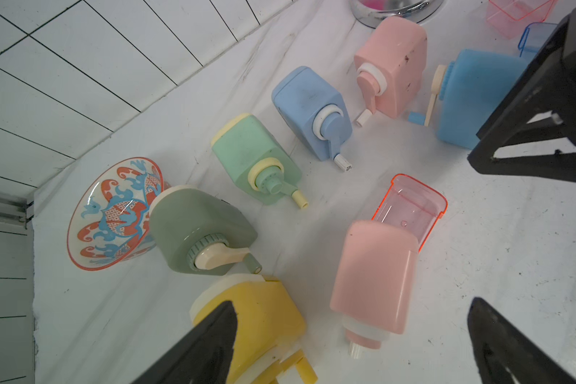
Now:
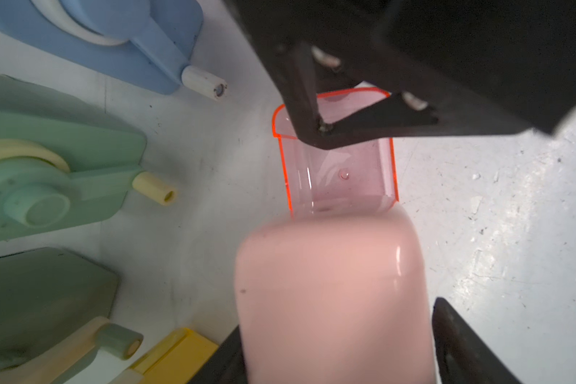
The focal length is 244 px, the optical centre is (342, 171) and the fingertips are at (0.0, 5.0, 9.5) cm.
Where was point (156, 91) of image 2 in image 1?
[318, 158]
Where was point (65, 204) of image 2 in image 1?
[280, 189]
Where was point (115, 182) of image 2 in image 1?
[290, 189]
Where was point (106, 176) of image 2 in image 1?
[289, 185]
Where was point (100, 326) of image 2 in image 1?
[247, 252]
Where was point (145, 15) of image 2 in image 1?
[338, 134]
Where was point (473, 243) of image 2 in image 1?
[456, 302]
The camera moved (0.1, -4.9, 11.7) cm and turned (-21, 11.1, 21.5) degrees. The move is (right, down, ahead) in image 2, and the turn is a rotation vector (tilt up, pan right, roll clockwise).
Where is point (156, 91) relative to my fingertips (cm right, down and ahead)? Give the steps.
In image 1: (318, 158)
Lens distortion: small
Without the rotation = (318, 158) rotated by (21, -11.1, -21.5) degrees = (243, 83)
Parallax in x = 243 − 156 = 87 px
Pixels from centre = 243 − 342 = -99 px
Depth = (focal length × move right − pixels from centre × move ahead) / parallax = (244 × 0.1 − (-99) × 11.7) / 87 = (24.4 − (-1158.3)) / 87 = 1182.7 / 87 = 13.6 cm
Right of the camera ≈ -10.4 cm
Down from the camera ≈ -4.2 cm
From the fingertips = (right, down, depth) − fingertips = (-10.4, -4.2, 13.6) − (0.0, 5.0, 9.5) = (-10.4, -9.2, 4.1) cm
If I closed now, would that point be between the fingertips? no
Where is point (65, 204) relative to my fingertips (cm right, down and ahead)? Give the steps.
In image 1: (280, 189)
Lens distortion: small
Without the rotation = (280, 189) rotated by (21, -11.1, -21.5) degrees = (220, 131)
Parallax in x = 220 − 65 = 155 px
Pixels from centre = 220 − 342 = -122 px
Depth = (focal length × move right − pixels from centre × move ahead) / parallax = (244 × 0.1 − (-122) × 11.7) / 155 = (24.4 − (-1427.4)) / 155 = 1451.8 / 155 = 9.4 cm
Right of the camera = (x − centre x) × depth / focal length = (65 − 342) × 9.4 / 244 = -10.7 cm
Down from the camera = (y − centre y) × depth / focal length = (204 − 171) × 9.4 / 244 = 1.3 cm
From the fingertips = (right, down, depth) − fingertips = (-10.7, 1.3, 9.4) − (0.0, 5.0, 9.5) = (-10.7, -3.7, -0.1) cm
If I closed now, would that point be between the fingertips? no
